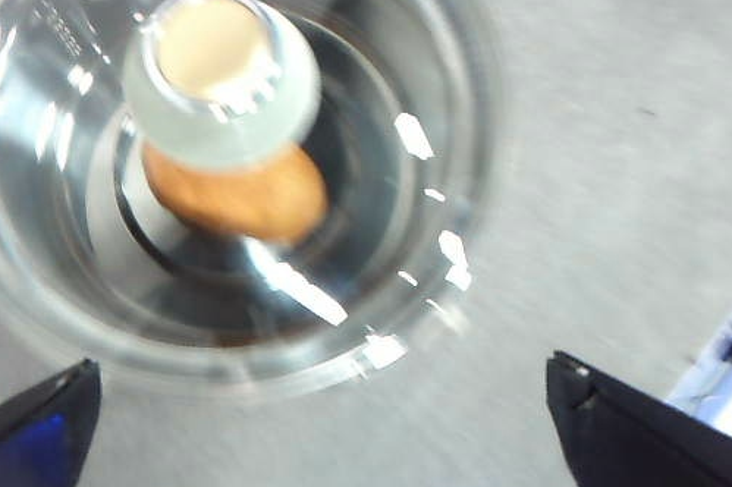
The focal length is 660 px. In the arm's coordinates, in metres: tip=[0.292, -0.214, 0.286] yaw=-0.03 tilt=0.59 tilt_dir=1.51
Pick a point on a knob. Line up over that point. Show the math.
Knob: at (222, 72)
Spot straight below the gripper: (317, 388)
Offset right in the image ≈ -0.033 m
Offset up in the image ≈ 0.103 m
Image right, in the arm's axes = (cos(yaw), sin(yaw)) = (cos(-0.03), sin(-0.03)) = (1.000, -0.030)
Image up, in the arm's axes = (-sin(yaw), cos(yaw)) = (0.030, 1.000)
Move = offset right · image right + offset up · image up = -0.033 · (1.000, -0.030) + 0.103 · (0.030, 1.000) = (-0.030, 0.104) m
Target = tip + move = (0.292, -0.214) + (-0.030, 0.104) = (0.262, -0.110) m
Distance to move = √((-0.030)² + 0.104²) = 0.108 m
Lined up to begin with (within 0.02 m)? 0.108 ≥ 0.02, so no
